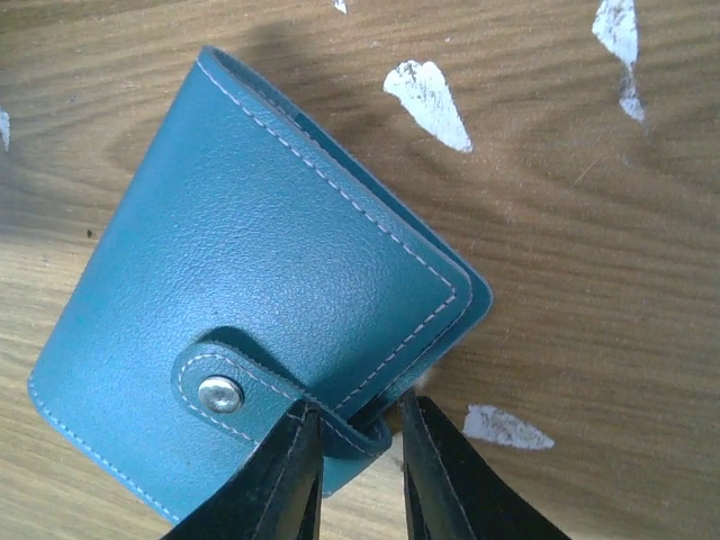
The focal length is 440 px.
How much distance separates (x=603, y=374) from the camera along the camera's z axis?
0.280 ft

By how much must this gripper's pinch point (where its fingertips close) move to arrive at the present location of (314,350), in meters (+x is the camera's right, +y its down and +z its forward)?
(-0.010, -0.017, -0.007)

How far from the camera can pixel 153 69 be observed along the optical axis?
4.41 inches

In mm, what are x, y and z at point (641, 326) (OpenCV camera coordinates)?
(52, 10, 81)

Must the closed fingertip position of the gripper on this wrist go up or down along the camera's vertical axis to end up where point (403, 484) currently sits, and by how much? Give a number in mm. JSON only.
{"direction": "down", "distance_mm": 19}

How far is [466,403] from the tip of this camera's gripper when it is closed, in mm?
23

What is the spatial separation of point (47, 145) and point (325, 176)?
0.105m

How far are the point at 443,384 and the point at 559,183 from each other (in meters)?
0.048

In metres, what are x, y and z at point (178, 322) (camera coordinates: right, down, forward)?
(-0.040, 0.011, 0.096)

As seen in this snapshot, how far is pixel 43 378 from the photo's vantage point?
0.114 meters

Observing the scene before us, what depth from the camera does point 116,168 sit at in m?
0.123

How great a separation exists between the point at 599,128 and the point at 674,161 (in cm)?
1.3

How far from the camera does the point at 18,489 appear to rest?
17.5cm

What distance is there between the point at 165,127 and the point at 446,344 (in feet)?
0.234

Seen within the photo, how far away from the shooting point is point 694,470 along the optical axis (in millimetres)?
82

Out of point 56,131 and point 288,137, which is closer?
point 288,137

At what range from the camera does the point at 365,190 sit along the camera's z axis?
0.265 feet

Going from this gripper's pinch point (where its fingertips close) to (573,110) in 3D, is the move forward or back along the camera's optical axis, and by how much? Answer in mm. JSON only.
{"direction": "back", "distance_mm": 17}

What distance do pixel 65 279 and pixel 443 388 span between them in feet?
0.404

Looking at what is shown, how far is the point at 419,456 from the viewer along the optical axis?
7.8 centimetres

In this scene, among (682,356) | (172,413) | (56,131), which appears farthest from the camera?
(56,131)

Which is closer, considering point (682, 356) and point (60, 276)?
point (682, 356)

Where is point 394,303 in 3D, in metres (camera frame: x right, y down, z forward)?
(0.006, 0.006, 0.083)

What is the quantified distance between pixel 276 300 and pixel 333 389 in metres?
0.022

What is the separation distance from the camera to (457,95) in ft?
0.282

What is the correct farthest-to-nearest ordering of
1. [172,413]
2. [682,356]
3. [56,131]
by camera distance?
[56,131]
[172,413]
[682,356]

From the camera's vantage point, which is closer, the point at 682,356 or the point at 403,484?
the point at 682,356
